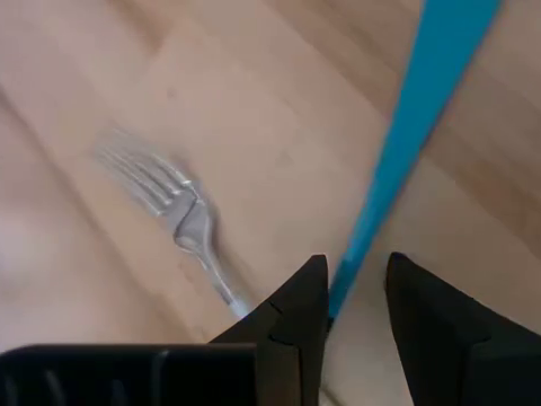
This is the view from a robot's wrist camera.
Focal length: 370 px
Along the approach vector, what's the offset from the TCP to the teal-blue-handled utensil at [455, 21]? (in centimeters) 1.8
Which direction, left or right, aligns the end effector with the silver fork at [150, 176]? left
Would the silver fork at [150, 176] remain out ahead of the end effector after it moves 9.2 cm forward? no
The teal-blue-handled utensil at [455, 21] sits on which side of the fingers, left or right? right
